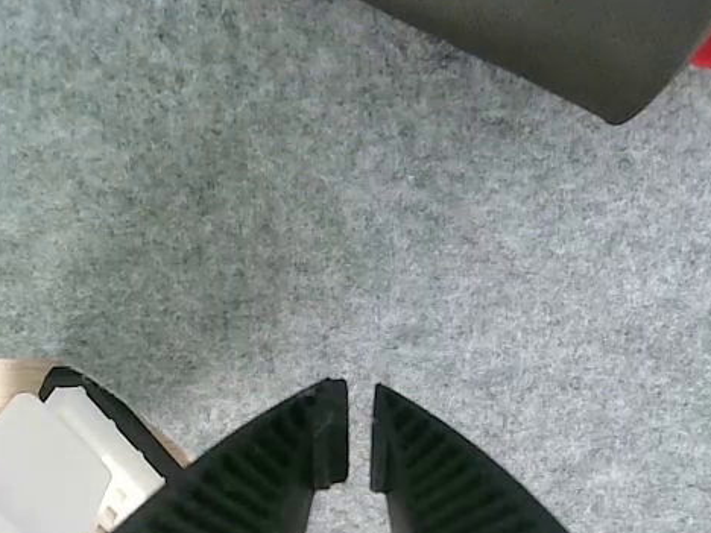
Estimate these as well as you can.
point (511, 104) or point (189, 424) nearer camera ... point (511, 104)
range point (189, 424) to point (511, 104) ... 156 mm
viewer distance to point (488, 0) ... 142 mm
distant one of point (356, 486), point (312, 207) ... point (356, 486)
